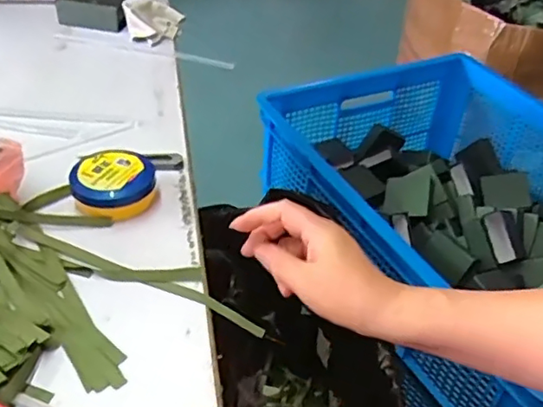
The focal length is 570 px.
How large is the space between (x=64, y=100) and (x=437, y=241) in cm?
66.9

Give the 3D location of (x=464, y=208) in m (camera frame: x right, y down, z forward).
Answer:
(0.393, 0.010, 1.144)

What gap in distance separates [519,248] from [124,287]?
0.785m

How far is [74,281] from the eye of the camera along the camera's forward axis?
1.498 ft

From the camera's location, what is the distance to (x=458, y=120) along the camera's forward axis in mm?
1402

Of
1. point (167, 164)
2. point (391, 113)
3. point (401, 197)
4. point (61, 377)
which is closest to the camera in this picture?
point (61, 377)

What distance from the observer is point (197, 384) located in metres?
0.392

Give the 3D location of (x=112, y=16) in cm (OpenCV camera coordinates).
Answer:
(-21.8, -25.7, 79.6)

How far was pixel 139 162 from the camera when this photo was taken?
0.528 metres

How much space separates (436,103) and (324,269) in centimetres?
105.5

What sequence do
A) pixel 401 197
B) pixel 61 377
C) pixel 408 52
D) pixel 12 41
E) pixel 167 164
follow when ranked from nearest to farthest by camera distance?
pixel 61 377
pixel 167 164
pixel 12 41
pixel 401 197
pixel 408 52

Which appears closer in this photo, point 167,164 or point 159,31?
point 167,164

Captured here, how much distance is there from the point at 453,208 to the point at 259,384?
0.521 meters

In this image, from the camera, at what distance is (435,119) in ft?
4.661

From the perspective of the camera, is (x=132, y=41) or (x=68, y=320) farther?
(x=132, y=41)

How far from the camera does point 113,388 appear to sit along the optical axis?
1.268 ft

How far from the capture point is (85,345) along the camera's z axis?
41.4 centimetres

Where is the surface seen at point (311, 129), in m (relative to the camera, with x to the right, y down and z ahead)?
(0.088, -0.164, 1.262)

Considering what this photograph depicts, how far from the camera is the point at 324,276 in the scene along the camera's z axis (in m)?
0.420

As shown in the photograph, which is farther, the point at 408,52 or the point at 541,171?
the point at 408,52

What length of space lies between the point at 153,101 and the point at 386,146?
0.706 meters

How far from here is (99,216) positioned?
50.5cm

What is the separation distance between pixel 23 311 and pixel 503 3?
5.214ft
